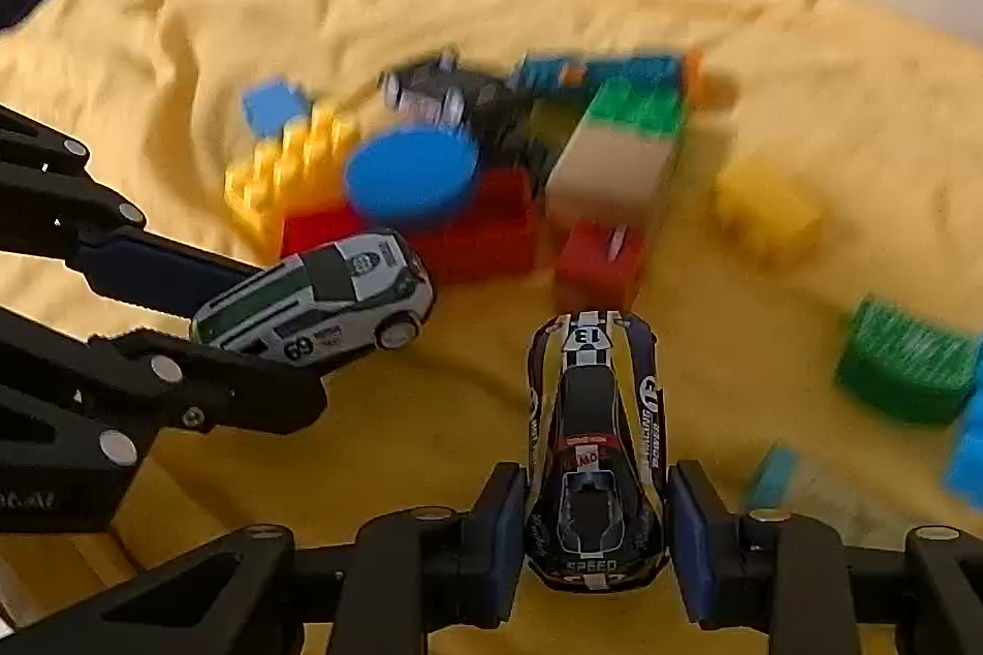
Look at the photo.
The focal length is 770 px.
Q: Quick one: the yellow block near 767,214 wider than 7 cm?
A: No.
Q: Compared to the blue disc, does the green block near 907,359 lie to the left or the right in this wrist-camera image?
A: Right.
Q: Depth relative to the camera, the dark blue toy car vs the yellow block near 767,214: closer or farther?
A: Closer.
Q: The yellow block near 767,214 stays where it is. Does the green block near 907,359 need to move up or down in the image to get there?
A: Up.
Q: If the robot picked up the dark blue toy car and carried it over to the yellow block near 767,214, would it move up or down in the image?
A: Up.
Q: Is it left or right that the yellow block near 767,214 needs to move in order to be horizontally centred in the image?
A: Left.
